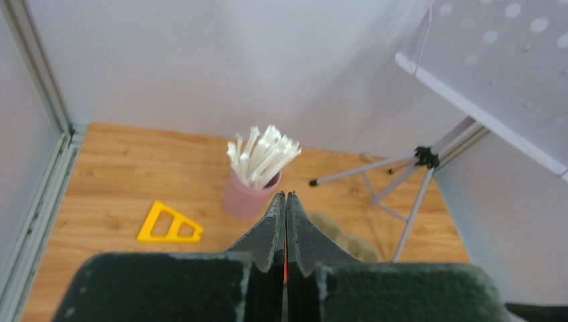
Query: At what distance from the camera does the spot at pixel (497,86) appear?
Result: approx. 492 mm
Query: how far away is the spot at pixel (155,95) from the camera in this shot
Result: approx. 691 mm
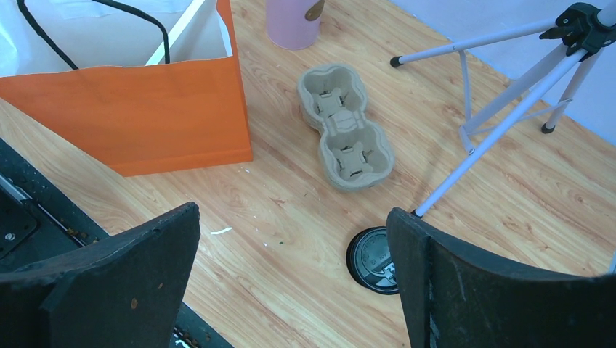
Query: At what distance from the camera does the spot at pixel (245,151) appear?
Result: approx. 485 mm
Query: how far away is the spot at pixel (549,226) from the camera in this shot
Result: approx. 541 mm
